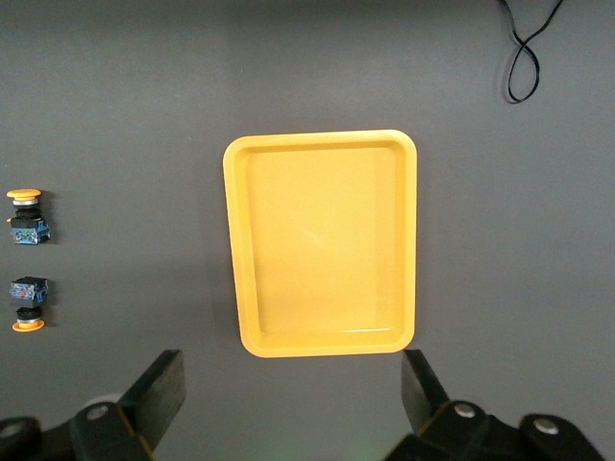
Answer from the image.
What's the straight distance from the spot at pixel (272, 323) over to the spot at pixel (338, 157)? Report lengths in millimetres. Roughly is fine.
279
please estimate depth for the spot at pixel (338, 157)
Report lengths in millimetres. Roughly is fine.
533
Please report the distance between the lens and the spot at pixel (417, 181). Report lengths in millimetres. Roughly is fine.
540
I'd like the distance from the camera to the spot at pixel (272, 323). Report lengths in millimetres. Roughly is fine.
592
Can you tell how far the spot at pixel (236, 100) is from the camera? Report lengths in millimetres. Roughly is fine.
520
What's the distance from my viewpoint to the spot at pixel (322, 126)? Report lengths in millimetres. Roughly is fine.
525
Find the depth of the spot at pixel (510, 16). Report lengths in millimetres. Roughly is fine.
491
